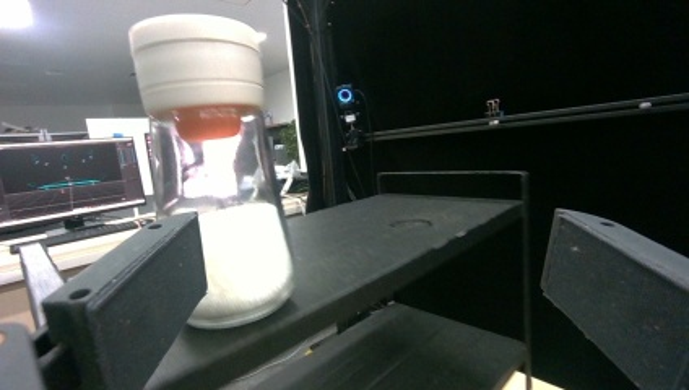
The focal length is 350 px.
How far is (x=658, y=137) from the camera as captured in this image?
2.599 ft

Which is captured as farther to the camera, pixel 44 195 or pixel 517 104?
pixel 44 195

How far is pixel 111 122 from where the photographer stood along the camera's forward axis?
3.352 m

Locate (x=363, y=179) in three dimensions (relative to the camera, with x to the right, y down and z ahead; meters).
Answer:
(0.075, -0.065, 1.427)

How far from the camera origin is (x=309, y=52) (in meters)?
1.334

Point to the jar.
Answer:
[220,187]

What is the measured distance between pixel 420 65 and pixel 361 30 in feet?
0.945

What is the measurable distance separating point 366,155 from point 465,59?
1.637 feet

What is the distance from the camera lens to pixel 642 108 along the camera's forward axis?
2.583 feet

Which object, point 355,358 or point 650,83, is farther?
point 650,83

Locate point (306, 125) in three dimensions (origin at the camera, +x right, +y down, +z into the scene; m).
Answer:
(-0.153, -0.280, 1.417)

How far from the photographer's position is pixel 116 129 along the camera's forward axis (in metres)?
3.360

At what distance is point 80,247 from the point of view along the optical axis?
1.236 m

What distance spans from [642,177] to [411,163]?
64.4cm

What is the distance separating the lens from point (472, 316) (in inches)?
45.61

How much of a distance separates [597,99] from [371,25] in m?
0.759

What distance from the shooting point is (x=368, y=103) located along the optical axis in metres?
1.340

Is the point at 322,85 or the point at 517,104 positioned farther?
the point at 322,85
